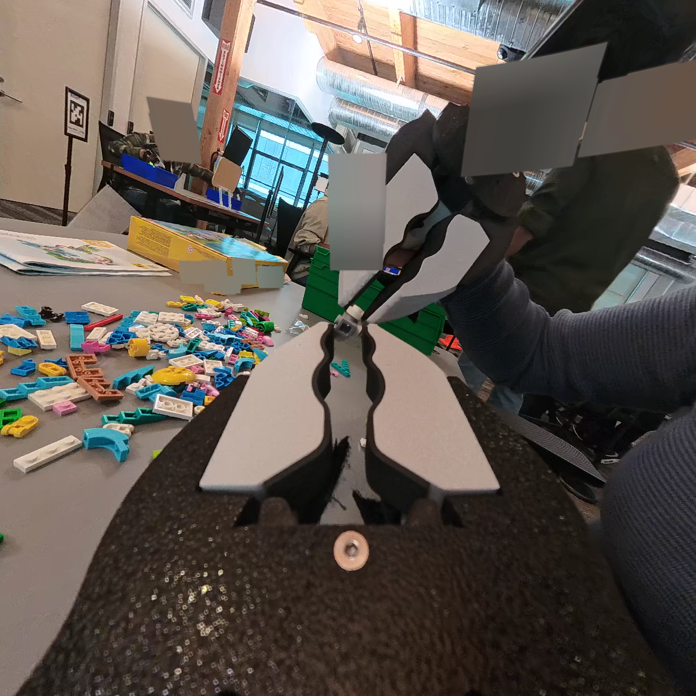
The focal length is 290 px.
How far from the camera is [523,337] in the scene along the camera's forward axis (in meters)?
0.33

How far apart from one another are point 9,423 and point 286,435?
0.594ft

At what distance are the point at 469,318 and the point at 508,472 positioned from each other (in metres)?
0.27

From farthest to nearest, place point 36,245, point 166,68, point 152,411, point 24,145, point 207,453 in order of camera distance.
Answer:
point 166,68, point 24,145, point 36,245, point 152,411, point 207,453

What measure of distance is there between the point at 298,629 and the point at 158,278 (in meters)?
0.51

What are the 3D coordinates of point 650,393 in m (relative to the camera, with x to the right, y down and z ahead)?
(0.298, 0.045, 0.288)

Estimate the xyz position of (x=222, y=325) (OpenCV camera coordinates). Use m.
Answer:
(-0.161, -0.029, 0.373)

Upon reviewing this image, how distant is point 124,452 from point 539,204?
115.9 cm

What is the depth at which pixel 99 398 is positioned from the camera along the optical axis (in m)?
0.19

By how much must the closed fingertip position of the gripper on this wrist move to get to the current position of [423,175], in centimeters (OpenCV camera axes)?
(4.1, -8.4, 1.4)

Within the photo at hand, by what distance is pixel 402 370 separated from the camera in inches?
3.87

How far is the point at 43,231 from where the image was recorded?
1.447ft

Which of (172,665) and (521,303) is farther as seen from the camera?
(521,303)

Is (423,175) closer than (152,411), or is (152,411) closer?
(423,175)

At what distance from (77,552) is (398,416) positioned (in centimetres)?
14.6

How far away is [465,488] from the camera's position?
6.3cm

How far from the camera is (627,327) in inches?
11.63

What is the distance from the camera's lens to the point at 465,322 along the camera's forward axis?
1.045 feet

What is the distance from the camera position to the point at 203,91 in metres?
4.46

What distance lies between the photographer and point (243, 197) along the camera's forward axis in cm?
468.0

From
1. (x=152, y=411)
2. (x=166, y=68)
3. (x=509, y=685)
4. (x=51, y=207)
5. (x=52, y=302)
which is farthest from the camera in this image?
(x=166, y=68)

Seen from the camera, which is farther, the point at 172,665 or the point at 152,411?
the point at 152,411

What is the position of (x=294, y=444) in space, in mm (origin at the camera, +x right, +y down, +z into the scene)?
(-13, 24, 72)

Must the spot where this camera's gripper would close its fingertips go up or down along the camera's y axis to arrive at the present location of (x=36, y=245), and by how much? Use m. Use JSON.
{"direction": "up", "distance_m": 0.118}

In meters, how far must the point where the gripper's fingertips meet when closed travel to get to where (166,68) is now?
5.36

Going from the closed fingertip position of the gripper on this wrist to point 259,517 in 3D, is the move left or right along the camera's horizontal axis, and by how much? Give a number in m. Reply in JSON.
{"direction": "left", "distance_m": 0.018}

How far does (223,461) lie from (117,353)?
24.3 cm
